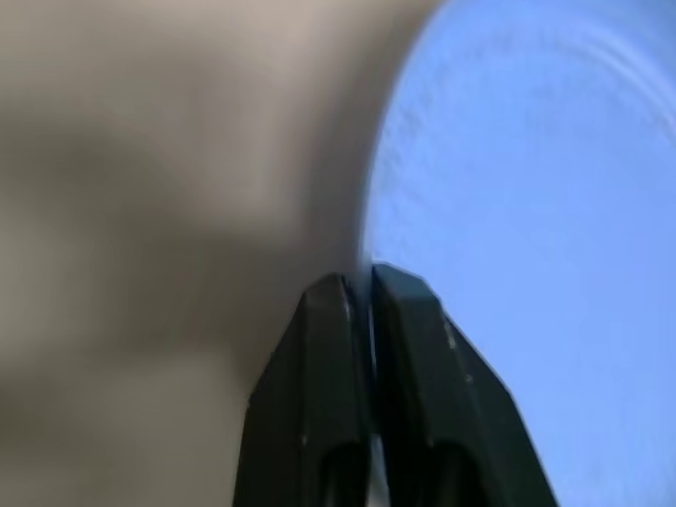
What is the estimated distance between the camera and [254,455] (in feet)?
0.20

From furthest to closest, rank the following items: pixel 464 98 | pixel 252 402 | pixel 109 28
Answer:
pixel 464 98
pixel 109 28
pixel 252 402

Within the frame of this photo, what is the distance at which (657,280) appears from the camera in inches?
6.79

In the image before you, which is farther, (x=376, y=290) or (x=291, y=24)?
(x=291, y=24)

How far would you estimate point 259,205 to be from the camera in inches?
4.28

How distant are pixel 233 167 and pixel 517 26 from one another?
9.2 cm

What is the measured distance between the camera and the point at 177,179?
99 millimetres

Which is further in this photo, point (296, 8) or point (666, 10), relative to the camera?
point (666, 10)

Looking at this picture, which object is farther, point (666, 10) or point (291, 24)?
point (666, 10)

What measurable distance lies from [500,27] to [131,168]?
10.4 centimetres

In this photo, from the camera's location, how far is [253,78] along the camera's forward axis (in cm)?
11.1

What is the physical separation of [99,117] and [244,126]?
30 millimetres

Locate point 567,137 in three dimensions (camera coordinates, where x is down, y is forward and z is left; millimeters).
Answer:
(-35, 155, -69)

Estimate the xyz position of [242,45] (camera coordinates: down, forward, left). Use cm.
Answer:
(-4.7, 11.0, 2.1)

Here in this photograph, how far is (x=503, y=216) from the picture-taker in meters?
0.14

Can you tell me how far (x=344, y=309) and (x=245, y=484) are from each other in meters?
0.03

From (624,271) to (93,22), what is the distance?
16.2 cm

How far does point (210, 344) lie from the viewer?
0.10 m

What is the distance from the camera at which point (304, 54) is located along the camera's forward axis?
0.12m

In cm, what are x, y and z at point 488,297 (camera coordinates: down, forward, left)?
(1.1, 12.8, -3.7)

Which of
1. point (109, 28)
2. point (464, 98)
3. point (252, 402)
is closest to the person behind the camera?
point (252, 402)

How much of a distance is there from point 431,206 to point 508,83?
0.05 metres

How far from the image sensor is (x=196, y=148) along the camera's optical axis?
10.2 centimetres
